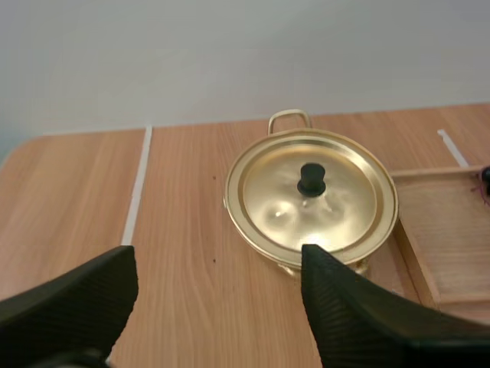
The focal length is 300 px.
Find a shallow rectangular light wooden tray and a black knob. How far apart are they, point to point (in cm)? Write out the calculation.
Shallow rectangular light wooden tray: at (442, 226), depth ≈ 33.7 cm
Black knob: at (311, 184), depth ≈ 28.1 cm
Offset across the image ≈ 16.9 cm
Depth offset = 33.7 − 28.1 = 5.6 cm
Straight-line distance = √(offset across the image² + depth offset²) = √(16.9² + 5.6²) = 17.8 cm
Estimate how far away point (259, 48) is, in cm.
39.3
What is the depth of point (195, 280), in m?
0.323
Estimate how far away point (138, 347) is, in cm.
28.4
